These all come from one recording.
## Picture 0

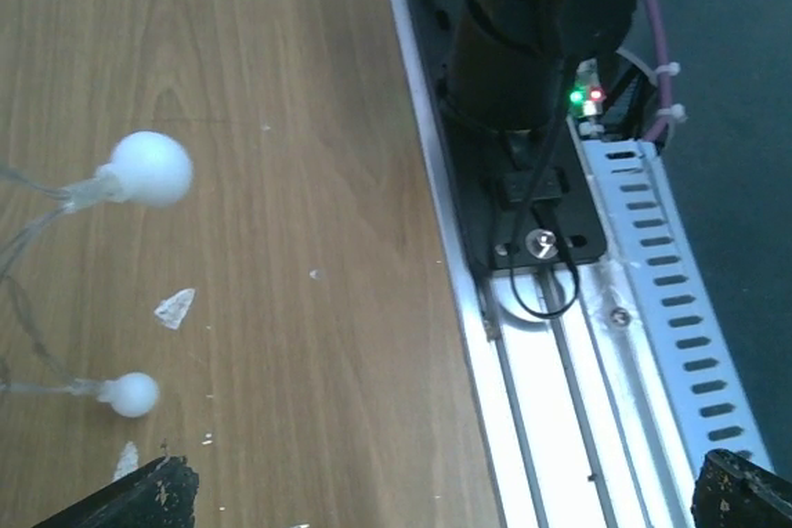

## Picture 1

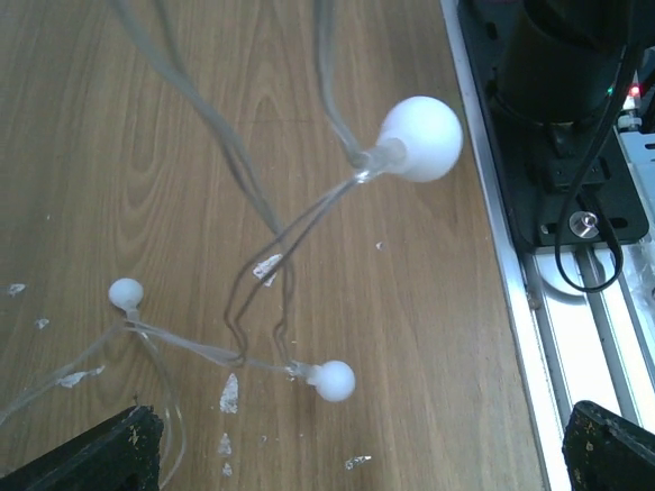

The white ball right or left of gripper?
left
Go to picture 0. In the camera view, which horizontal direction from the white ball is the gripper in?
right
